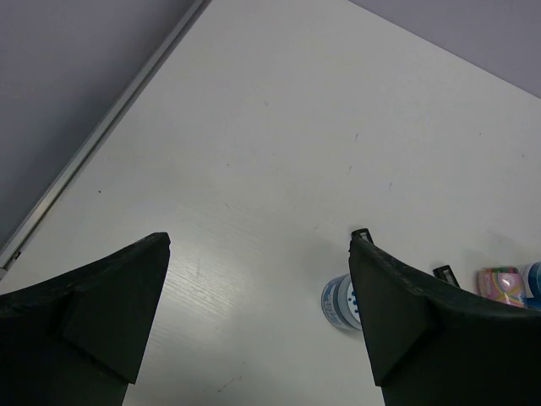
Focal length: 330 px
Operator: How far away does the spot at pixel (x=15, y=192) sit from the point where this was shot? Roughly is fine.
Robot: 15 inches
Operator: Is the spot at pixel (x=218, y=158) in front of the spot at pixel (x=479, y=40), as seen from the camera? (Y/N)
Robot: Y
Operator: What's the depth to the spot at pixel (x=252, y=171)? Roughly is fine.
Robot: 17 inches
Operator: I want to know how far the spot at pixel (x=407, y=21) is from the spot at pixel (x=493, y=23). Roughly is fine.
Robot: 5 inches
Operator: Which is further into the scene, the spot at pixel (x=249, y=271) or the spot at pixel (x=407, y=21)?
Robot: the spot at pixel (x=407, y=21)
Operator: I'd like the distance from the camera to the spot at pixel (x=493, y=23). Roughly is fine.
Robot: 21 inches
